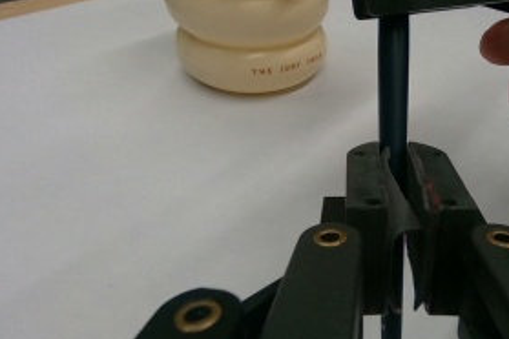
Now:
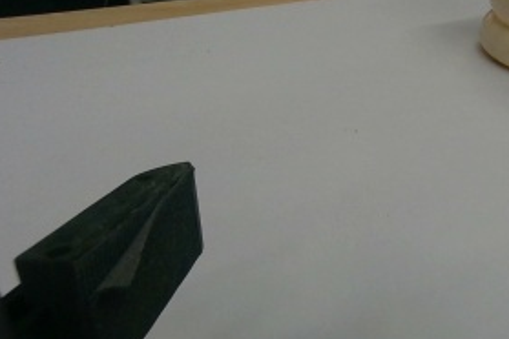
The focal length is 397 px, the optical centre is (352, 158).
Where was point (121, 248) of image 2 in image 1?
on the gripper
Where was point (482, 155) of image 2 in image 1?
[127, 262]
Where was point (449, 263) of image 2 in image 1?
out of view
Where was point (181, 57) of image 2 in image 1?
out of view
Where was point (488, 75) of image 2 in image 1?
[189, 107]
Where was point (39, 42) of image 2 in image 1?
out of view
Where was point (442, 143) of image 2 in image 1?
[61, 258]
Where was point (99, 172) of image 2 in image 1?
out of view
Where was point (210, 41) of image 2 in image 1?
out of view
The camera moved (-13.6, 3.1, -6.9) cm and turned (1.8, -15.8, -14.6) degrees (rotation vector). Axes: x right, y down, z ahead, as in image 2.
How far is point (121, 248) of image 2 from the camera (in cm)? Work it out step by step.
In image 1: it moves with the camera, so can't triangulate
Depth by eye: about 6.2 cm
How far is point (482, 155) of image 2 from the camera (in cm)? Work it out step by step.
In image 1: (127, 262)
Lens distortion: small
Without the rotation = (127, 262) rotated by (-1.8, 15.8, 14.6) degrees = (235, 222)
Parallax in x = 235 - 482 = -247 px
Pixels from centre = 235 - 352 = -117 px
Depth = (focal length * move right - pixels from centre * move ahead) / parallax = (397 * (-13.6) - (-117) * (-6.9)) / (-247) = (-5399.2 - 807.3) / (-247) = -6206.5 / (-247) = 25.1 cm
